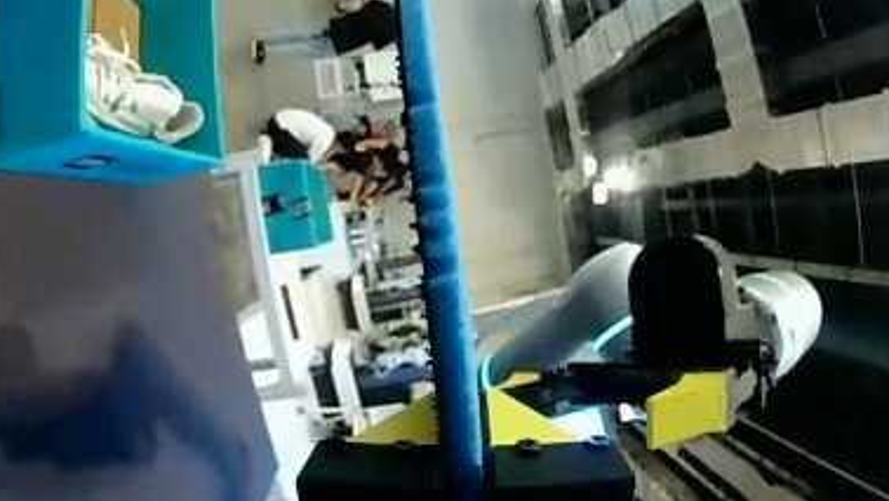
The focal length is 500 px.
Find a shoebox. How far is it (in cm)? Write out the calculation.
Position in the image: (292, 186)
Edges: (291, 160), (303, 251)
Apparent size = sqrt((303 - 291)**2 + (251 - 160)**2) = 92 px
Real size ~ 29.0 cm
Distance = focal length * real size / apparent size = 500 * 29.0 / 92 = 157.6 cm
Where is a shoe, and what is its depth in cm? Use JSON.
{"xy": [130, 99], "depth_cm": 44.0}
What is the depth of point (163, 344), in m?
0.600
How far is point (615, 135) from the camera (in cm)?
846.2
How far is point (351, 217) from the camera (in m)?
4.804
